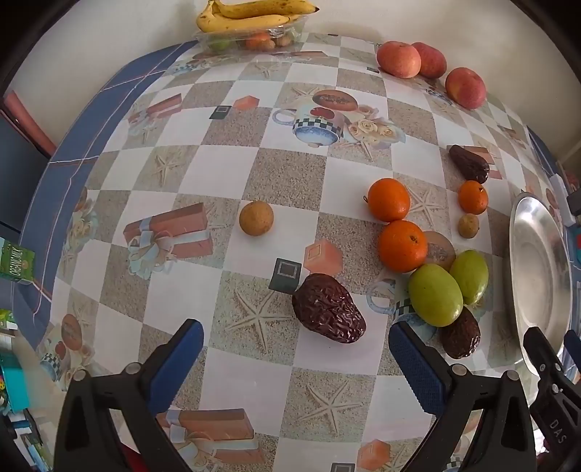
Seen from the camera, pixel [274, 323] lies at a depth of 0.157 m.
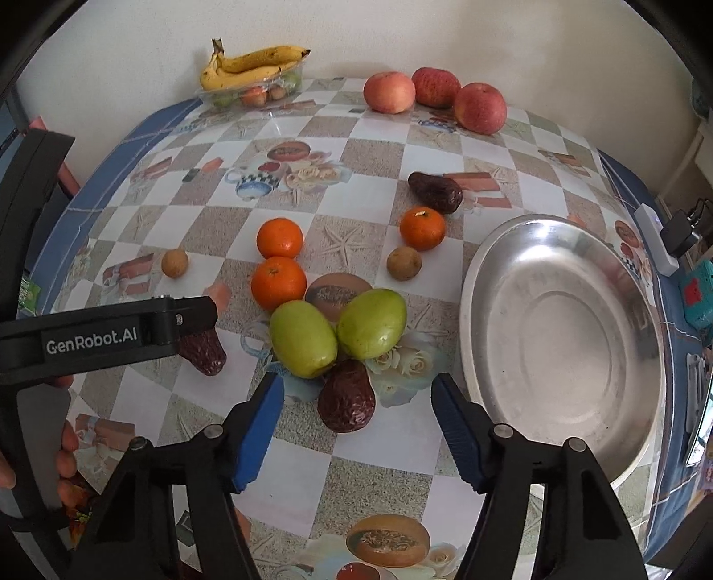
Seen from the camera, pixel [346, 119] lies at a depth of 0.295 m.
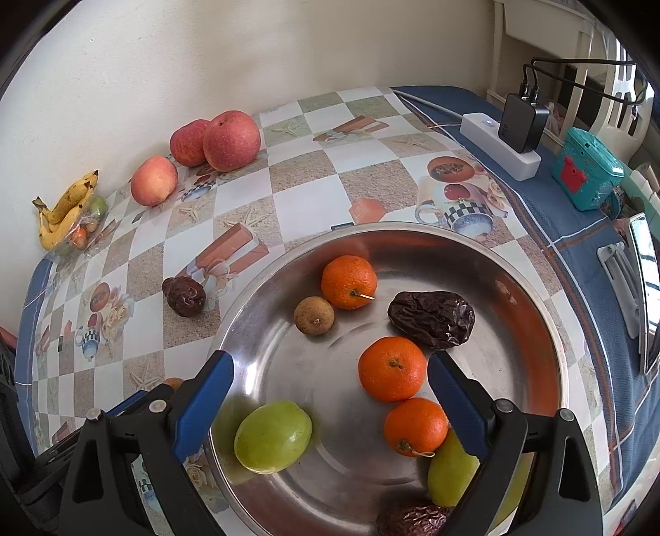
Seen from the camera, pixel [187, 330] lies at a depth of 0.189 m.
